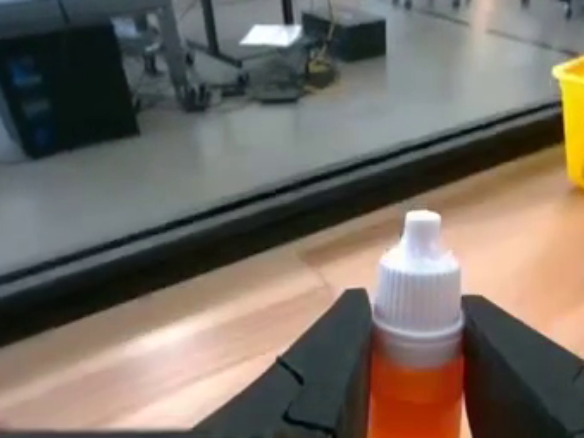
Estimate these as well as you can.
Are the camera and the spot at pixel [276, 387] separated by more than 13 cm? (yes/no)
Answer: No
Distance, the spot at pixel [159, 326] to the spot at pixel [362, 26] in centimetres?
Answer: 315.3 cm
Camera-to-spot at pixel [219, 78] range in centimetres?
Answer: 305.7 cm
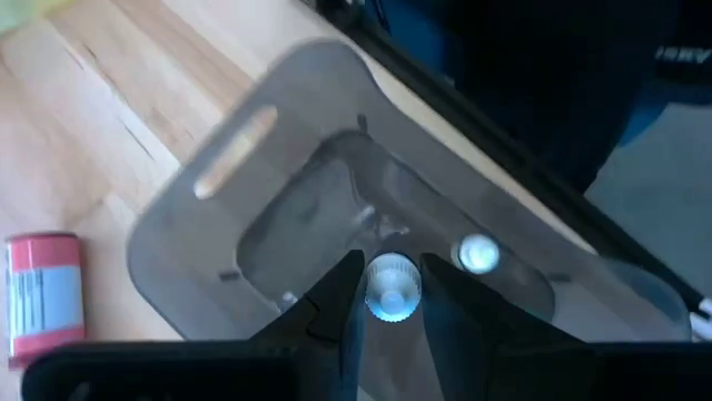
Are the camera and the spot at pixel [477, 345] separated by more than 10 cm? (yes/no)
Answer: No
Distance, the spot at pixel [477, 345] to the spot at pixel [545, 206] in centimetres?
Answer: 18.3 cm
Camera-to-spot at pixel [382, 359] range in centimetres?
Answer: 21.4 cm
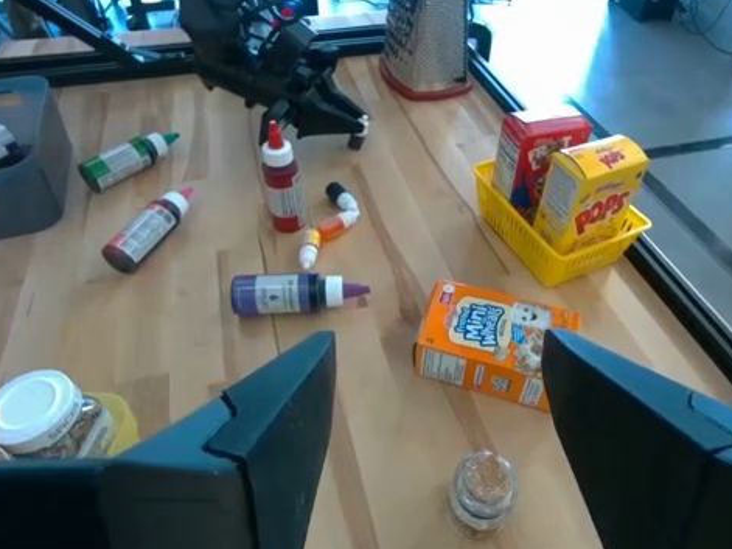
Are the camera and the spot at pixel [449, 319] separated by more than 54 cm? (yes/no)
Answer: No
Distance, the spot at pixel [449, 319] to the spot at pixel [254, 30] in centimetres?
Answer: 38.6 cm
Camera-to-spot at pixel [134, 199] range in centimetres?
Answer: 58.4 cm
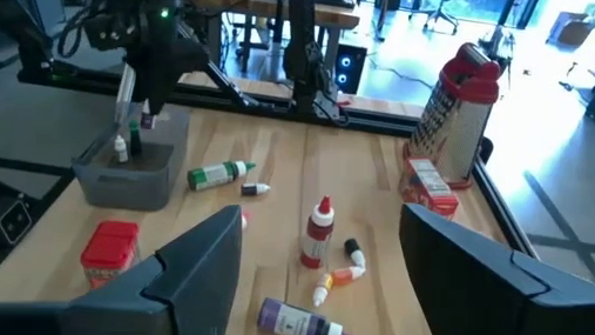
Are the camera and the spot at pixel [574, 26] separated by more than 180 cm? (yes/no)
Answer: Yes
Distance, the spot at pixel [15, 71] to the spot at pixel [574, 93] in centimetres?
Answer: 478.8 cm
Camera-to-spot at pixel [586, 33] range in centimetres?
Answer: 417.7 cm
